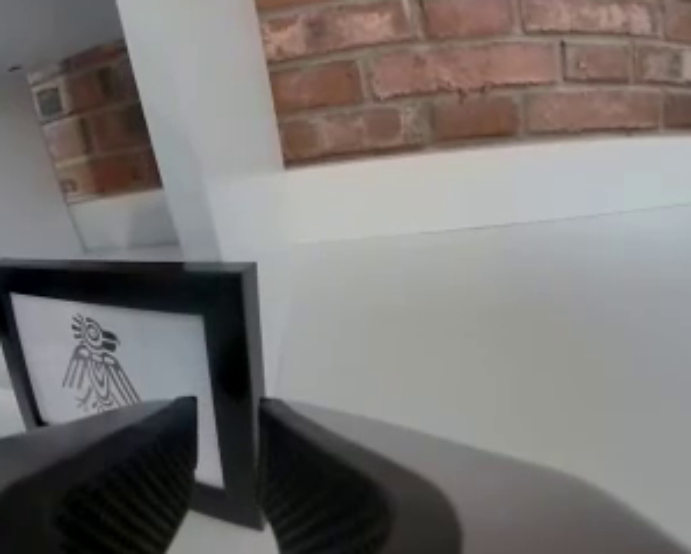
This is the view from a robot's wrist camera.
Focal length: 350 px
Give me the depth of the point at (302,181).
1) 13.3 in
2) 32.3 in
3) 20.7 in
1) 13.3 in
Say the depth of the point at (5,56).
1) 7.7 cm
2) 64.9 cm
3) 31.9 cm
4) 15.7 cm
4) 15.7 cm
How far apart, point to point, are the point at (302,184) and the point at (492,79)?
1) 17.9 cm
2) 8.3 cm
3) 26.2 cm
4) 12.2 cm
3) 26.2 cm
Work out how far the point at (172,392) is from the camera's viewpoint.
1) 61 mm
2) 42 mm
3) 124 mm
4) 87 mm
3) 124 mm
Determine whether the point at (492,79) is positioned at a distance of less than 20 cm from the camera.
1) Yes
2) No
2) No
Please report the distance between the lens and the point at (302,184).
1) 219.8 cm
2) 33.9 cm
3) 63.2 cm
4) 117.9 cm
2) 33.9 cm
